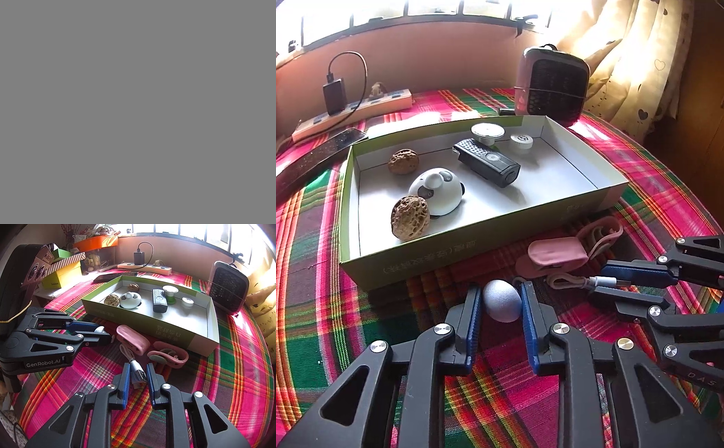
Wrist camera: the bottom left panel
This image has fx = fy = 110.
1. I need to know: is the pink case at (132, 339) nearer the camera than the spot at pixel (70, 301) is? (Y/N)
Y
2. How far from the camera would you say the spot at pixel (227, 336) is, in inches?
about 6.3 inches
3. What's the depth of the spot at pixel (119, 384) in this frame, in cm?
about 8.3 centimetres
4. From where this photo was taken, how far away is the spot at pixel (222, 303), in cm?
about 19.8 centimetres
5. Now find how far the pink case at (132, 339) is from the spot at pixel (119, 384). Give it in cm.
about 6.1 centimetres
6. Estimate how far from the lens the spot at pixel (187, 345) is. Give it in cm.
about 13.5 centimetres
